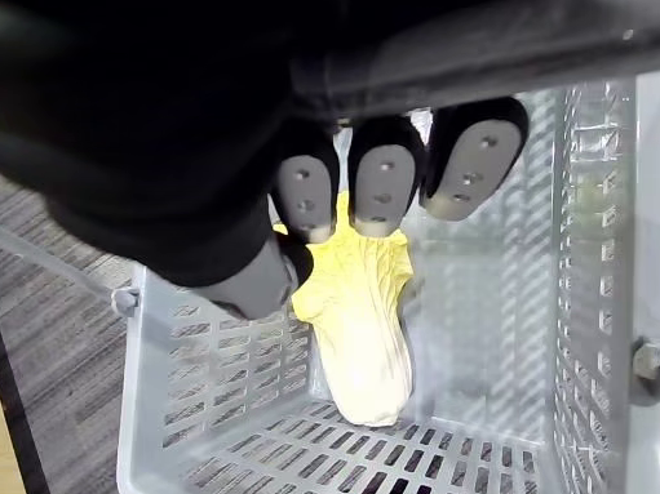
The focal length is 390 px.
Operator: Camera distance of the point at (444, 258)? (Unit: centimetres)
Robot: 33.7 cm
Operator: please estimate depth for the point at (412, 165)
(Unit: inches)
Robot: 3.5 in
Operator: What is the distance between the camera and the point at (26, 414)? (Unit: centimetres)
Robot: 72.5 cm
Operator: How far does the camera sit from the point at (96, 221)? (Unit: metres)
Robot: 0.061 m
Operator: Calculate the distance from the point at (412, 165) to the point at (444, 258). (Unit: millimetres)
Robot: 262 mm
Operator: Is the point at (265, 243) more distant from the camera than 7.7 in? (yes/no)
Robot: no
